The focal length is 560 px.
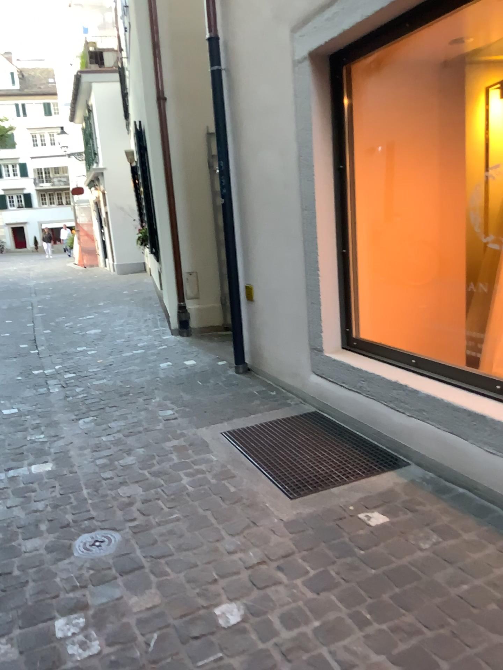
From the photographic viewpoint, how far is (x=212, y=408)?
147 inches

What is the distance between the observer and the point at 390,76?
3207 millimetres

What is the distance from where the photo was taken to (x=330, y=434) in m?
3.15

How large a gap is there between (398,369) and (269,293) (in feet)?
4.37

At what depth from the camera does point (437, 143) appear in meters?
3.41

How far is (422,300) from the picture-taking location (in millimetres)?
3562

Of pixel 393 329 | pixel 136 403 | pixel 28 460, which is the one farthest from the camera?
pixel 136 403

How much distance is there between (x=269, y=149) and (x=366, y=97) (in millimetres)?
702

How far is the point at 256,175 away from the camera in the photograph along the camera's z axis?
385cm

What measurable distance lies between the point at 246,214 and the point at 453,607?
301 centimetres

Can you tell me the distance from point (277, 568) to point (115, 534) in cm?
70

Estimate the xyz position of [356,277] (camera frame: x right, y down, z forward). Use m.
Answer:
(0.64, -0.30, 3.36)

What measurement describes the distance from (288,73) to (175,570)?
2.71 metres

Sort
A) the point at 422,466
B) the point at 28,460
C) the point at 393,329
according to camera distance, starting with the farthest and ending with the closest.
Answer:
1. the point at 393,329
2. the point at 28,460
3. the point at 422,466

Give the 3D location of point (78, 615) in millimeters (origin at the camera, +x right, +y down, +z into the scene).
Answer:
(-552, 925, 1790)

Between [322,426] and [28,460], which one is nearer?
[28,460]

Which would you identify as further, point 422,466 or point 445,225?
point 445,225

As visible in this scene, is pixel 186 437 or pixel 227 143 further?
pixel 227 143

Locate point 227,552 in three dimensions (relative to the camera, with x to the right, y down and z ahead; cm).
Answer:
(-8, 85, 209)

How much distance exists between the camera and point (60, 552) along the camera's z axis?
2146 millimetres

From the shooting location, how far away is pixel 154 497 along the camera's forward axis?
100 inches

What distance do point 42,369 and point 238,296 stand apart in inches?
77.7

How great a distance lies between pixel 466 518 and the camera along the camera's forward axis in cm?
216
